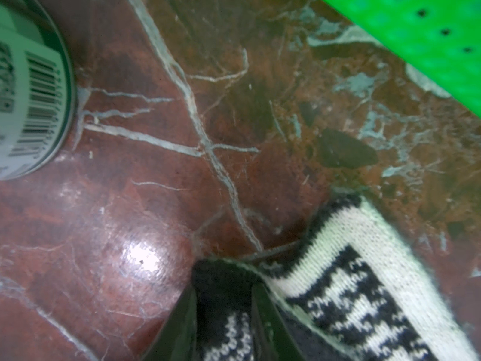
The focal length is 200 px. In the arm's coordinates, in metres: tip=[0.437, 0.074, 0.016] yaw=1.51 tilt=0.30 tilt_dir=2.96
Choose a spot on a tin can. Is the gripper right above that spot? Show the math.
Tin can: at (5, 83)
Going straight down, the gripper lands at: (224, 293)
Offset right in the picture ≈ -0.060 m
Offset up in the picture ≈ 0.081 m
Picture right, in the arm's axes = (cos(yaw), sin(yaw)) = (cos(1.51), sin(1.51)) = (0.061, 0.998)
Picture up, in the arm's axes = (-sin(yaw), cos(yaw)) = (-0.998, 0.061)
Move = offset right × picture right + offset up × picture up = -0.060 × (0.061, 0.998) + 0.081 × (-0.998, 0.061) = (-0.084, -0.055) m
Target = tip + move = (0.437, 0.074) + (-0.084, -0.055) = (0.353, 0.019) m
Distance to move = √((-0.084)² + (-0.055)²) = 0.100 m
Lined up (within 0.02 m)? 0.100 ≥ 0.02, so no
